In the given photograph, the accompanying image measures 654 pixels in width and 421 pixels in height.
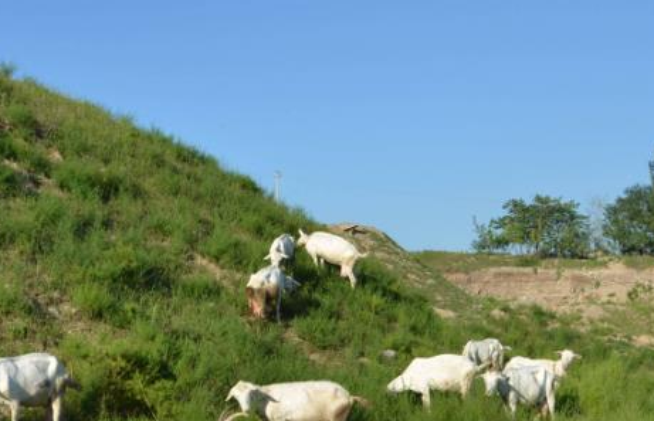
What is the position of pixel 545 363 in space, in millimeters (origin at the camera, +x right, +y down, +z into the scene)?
(3138, 2245, 15724)

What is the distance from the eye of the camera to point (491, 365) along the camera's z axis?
15.4 meters

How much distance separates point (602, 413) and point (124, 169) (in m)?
9.55

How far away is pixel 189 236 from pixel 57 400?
709cm

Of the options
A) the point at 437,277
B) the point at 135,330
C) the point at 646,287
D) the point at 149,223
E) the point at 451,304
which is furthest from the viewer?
the point at 646,287

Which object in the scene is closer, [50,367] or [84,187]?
[50,367]

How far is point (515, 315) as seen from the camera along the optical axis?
925 inches

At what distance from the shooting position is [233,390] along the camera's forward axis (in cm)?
1154

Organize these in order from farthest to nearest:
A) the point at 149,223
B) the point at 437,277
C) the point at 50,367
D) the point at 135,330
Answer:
the point at 437,277, the point at 149,223, the point at 135,330, the point at 50,367

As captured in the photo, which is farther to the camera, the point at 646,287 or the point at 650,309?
the point at 646,287

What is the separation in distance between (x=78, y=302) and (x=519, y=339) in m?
9.75

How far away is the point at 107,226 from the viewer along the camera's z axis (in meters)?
17.2

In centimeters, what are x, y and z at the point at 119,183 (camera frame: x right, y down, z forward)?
(-390, -50, 1871)

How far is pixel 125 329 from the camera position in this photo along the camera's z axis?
14.5m

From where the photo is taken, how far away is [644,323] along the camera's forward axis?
4483cm

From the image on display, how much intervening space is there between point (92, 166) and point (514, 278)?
44509 millimetres

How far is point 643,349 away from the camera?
26.8 meters

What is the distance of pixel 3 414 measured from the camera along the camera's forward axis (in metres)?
11.3

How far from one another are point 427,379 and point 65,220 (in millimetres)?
6377

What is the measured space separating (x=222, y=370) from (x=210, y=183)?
25.3 ft

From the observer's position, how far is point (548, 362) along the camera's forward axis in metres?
16.3

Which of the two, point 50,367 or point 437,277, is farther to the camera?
point 437,277

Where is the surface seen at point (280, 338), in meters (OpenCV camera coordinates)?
(-0.75, 1.98, 15.84)
